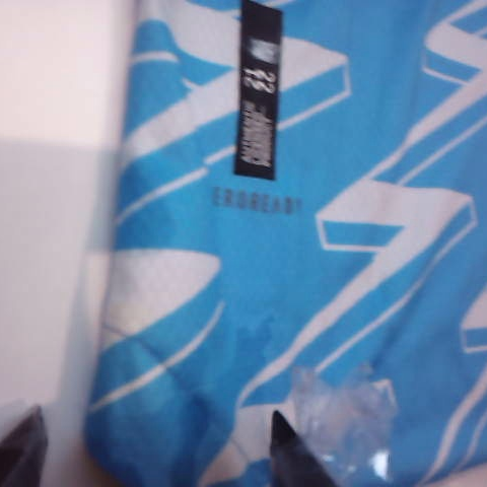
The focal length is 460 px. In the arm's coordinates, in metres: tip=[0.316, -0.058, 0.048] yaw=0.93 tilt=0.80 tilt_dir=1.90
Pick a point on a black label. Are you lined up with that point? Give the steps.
Black label: pixel (258, 90)
Spot straight below the gripper: (142, 422)
Gap right in the image ~ 0.036 m
Gap up in the image ~ 0.088 m
Image right, in the arm's axes = (cos(yaw), sin(yaw)) = (cos(0.93), sin(0.93)) = (0.598, 0.802)
Image up, in the arm's axes = (-sin(yaw), cos(yaw)) = (-0.802, 0.598)
Move = gap right * image right + gap up * image up = 0.036 * (0.598, 0.802) + 0.088 * (-0.802, 0.598) = (-0.049, 0.081) m
Goal = tip + move = (0.316, -0.058) + (-0.049, 0.081) = (0.267, 0.023) m
Distance to move = sqrt((-0.049)**2 + 0.081**2) = 0.095 m
Lined up (within 0.02 m)? 0.095 >= 0.02, so no
